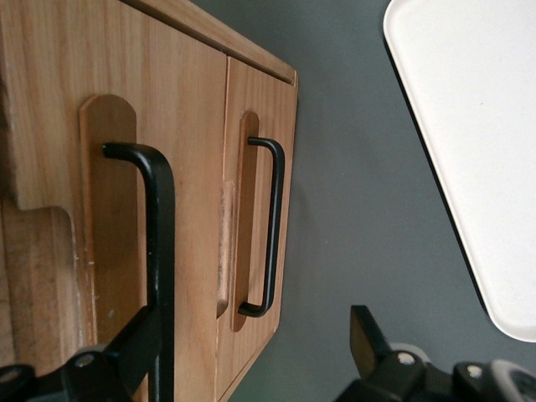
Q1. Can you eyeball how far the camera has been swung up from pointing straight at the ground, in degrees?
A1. 26°

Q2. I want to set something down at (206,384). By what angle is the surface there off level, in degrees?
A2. 89°

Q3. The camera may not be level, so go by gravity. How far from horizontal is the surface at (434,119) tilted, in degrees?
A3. 3°

